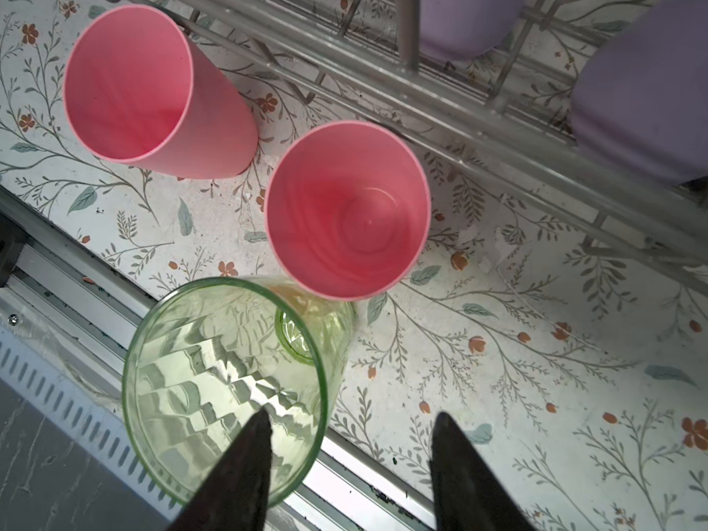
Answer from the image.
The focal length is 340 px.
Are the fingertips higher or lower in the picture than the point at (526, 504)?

higher

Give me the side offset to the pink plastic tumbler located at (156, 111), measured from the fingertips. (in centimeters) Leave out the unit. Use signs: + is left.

13.7

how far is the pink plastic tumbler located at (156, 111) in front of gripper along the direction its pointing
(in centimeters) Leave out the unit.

19.7

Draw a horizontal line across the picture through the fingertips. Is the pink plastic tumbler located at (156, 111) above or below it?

above

